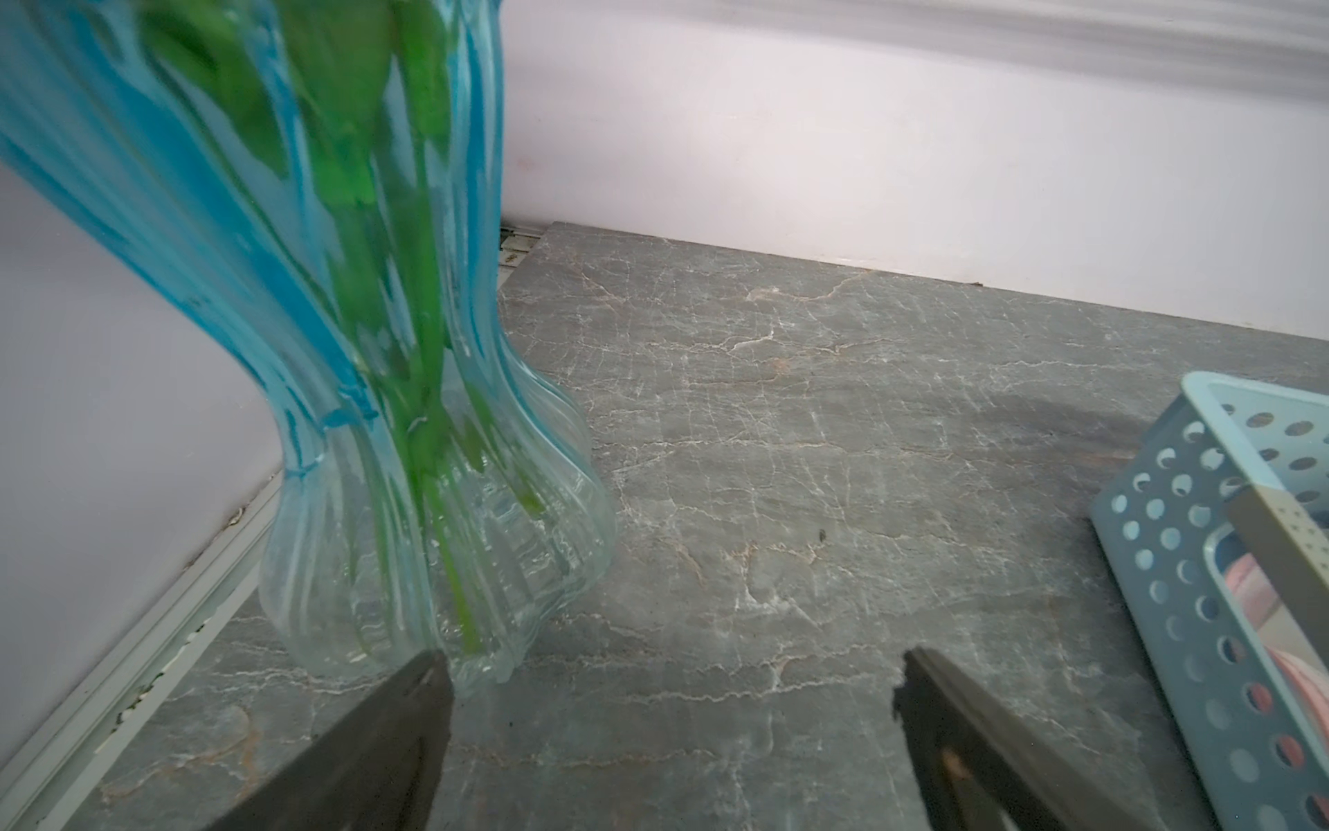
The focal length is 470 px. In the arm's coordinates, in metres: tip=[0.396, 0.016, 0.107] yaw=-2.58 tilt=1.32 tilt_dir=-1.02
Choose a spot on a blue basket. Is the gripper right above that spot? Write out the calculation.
Blue basket: at (1170, 566)
Spot straight below the gripper: (651, 796)
Offset right in the image: about 0.214 m
Offset up in the image: about 0.068 m
Image right, in the arm's axes = (cos(yaw), sin(yaw)) = (cos(-2.58), sin(-2.58)) = (-0.846, -0.533)
Image up, in the arm's axes = (-sin(yaw), cos(yaw)) = (0.533, -0.846)
Move = offset right * image right + offset up * image up = 0.214 * (-0.846, -0.533) + 0.068 * (0.533, -0.846) = (-0.145, -0.172) m
Target = tip + move = (0.396, 0.016) + (-0.145, -0.172) = (0.251, -0.156) m
Distance to move = sqrt((-0.145)^2 + (-0.172)^2) = 0.225 m
Lined up (within 0.02 m)? 0.225 >= 0.02, so no
